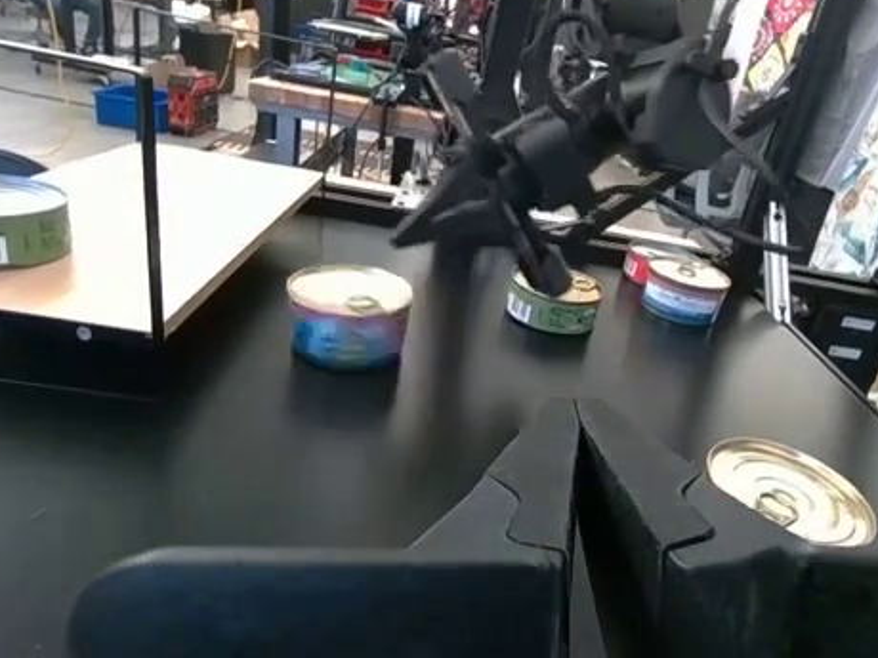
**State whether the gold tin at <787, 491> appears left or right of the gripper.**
Hmm, right.

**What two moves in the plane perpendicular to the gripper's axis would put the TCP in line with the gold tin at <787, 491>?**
It's 0.124 m right and 0.134 m down.

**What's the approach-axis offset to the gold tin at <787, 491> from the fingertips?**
0.171 m forward.

